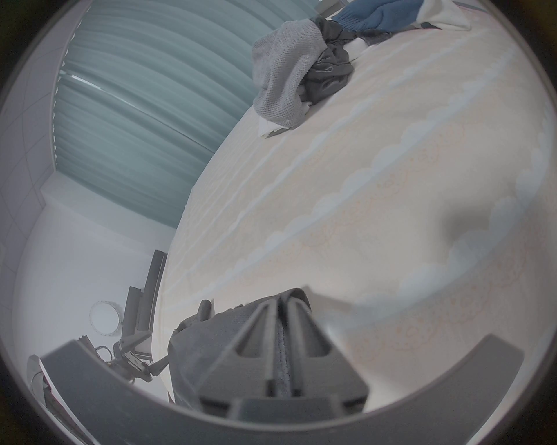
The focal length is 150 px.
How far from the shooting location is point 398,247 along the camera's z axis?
65mm

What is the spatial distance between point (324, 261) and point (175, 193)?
7.066ft

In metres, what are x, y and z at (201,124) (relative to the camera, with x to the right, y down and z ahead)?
(-0.712, -0.915, 1.144)

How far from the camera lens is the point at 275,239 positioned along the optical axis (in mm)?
140

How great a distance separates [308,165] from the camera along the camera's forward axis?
0.478ft

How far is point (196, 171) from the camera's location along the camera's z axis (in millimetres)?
1519

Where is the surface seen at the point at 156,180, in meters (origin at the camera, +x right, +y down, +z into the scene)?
(-1.512, -0.528, 1.507)

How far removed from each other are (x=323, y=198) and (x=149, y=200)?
2.472 m

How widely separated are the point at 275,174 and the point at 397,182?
140 mm

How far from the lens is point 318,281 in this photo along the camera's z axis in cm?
9.3

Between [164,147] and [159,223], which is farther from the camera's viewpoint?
[159,223]

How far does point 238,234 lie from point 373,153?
177 mm

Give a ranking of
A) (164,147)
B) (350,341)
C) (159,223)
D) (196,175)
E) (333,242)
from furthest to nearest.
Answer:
1. (159,223)
2. (196,175)
3. (164,147)
4. (333,242)
5. (350,341)

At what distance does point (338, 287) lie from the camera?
0.268 feet

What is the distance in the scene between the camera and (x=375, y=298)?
64 mm

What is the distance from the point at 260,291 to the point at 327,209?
9.1 centimetres

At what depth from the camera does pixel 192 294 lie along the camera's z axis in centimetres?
25.8

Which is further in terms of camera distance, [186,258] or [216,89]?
[216,89]

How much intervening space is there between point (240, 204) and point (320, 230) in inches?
6.34

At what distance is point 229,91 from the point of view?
0.964 meters

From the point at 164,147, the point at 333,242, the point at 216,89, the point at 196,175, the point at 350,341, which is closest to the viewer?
the point at 350,341

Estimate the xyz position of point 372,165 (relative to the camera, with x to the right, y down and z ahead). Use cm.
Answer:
(6.7, -4.1, 9.3)
